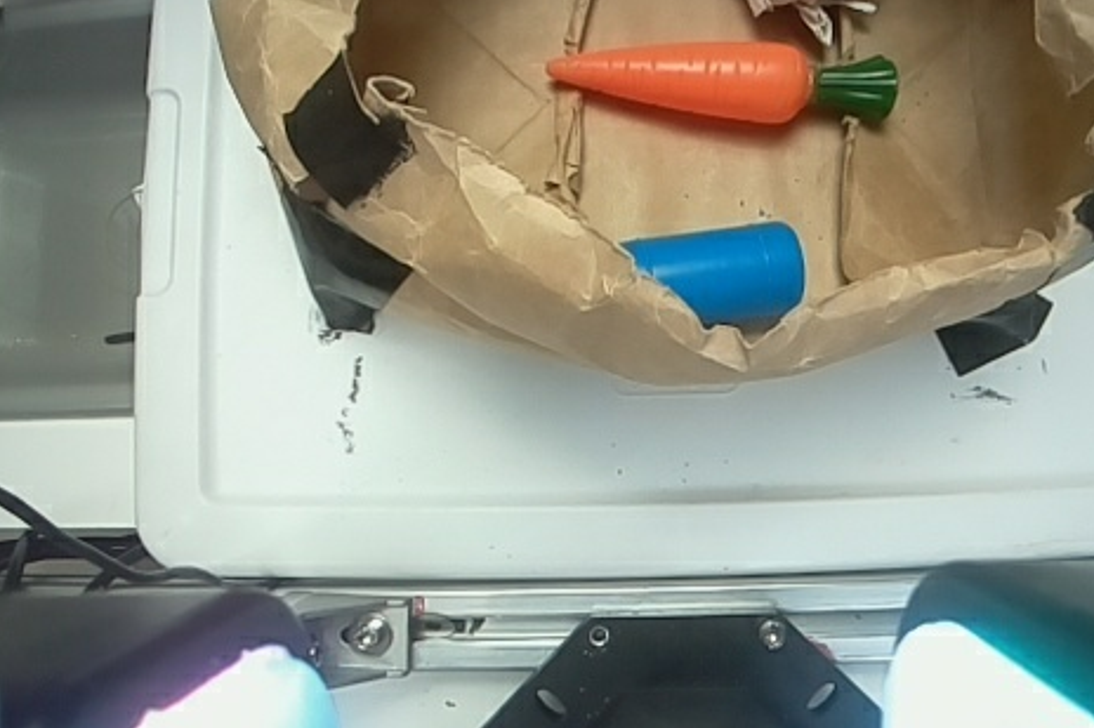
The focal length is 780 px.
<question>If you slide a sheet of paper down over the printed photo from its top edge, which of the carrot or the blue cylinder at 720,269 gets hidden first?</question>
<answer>the carrot</answer>
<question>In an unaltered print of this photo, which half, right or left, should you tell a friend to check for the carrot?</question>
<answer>right</answer>
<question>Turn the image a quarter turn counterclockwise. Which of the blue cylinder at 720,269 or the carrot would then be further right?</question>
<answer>the blue cylinder</answer>
